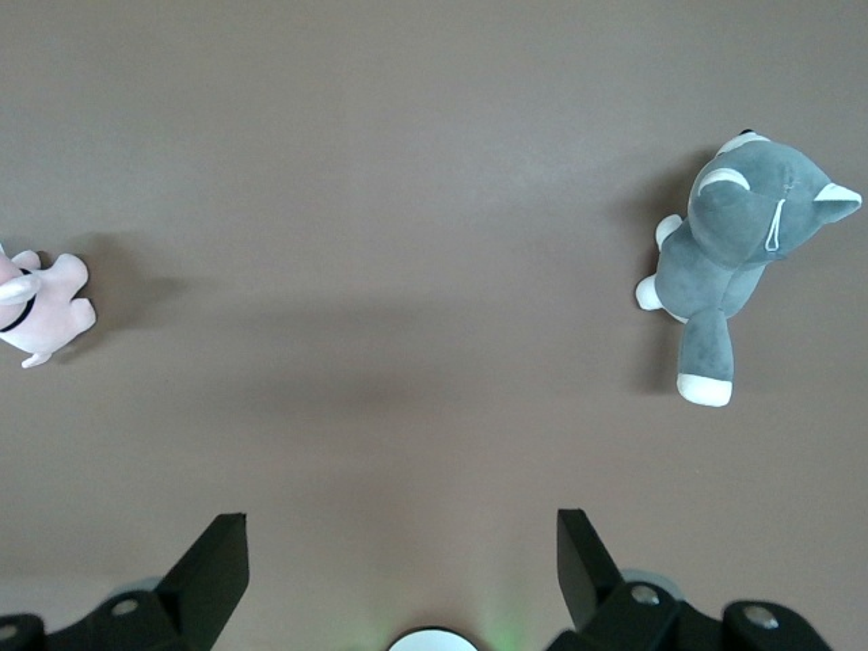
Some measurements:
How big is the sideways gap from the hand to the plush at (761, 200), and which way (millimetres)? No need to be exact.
Approximately 298 millimetres to the right.
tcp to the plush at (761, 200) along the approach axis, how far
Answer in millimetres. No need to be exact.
308 millimetres along the approach axis.
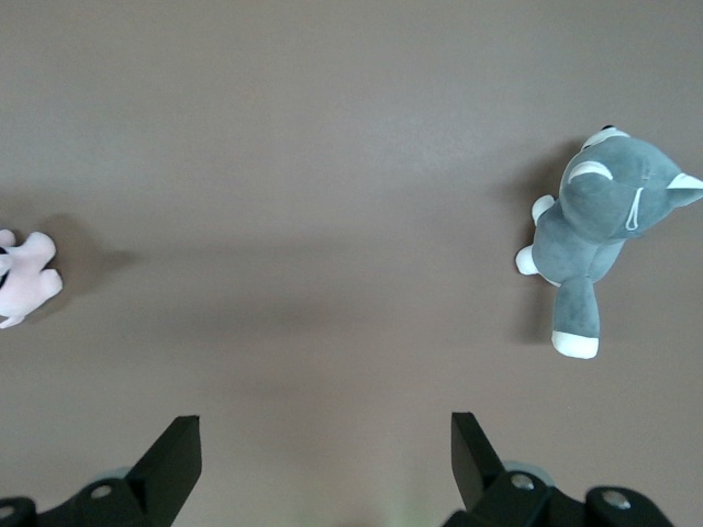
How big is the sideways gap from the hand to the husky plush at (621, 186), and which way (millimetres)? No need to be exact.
Approximately 289 millimetres to the right.
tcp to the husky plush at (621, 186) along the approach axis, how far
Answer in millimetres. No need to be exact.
283 millimetres along the approach axis.
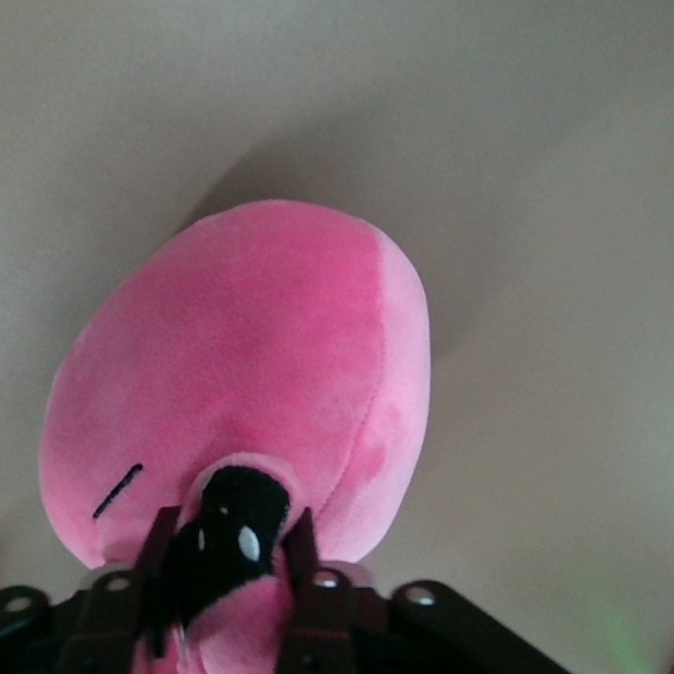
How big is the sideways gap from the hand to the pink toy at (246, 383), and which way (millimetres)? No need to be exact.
Approximately 4 millimetres to the right.
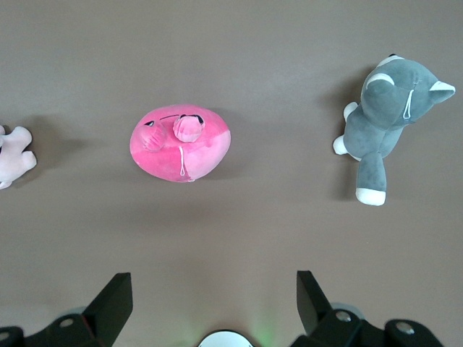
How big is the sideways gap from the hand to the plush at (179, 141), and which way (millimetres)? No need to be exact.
Approximately 76 millimetres to the left.
